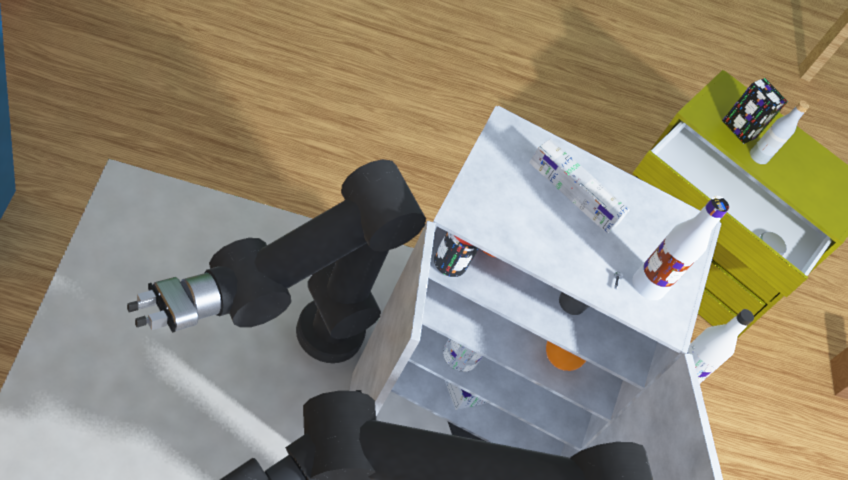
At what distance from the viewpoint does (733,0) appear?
4410mm

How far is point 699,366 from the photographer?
209.5cm

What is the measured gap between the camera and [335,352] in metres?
1.97

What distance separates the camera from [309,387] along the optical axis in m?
1.95

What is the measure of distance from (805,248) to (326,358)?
163.3 centimetres

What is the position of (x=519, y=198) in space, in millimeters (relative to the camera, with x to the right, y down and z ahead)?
(163, -71, 1649)

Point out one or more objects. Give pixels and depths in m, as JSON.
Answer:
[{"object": "box", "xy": [578, 186], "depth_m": 1.650}]

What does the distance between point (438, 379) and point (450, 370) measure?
14.5 cm

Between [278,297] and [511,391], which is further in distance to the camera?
[511,391]

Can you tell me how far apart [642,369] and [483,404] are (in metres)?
0.44

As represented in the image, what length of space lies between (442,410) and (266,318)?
18.68 inches

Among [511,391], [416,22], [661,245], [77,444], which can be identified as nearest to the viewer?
[661,245]

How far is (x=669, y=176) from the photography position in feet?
9.12

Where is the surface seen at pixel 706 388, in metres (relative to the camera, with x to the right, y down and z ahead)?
(0.907, 0.477, 3.098)

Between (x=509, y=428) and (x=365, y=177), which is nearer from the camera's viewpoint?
(x=365, y=177)

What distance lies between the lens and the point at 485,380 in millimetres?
1903

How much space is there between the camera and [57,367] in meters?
1.82

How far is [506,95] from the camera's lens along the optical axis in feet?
11.86
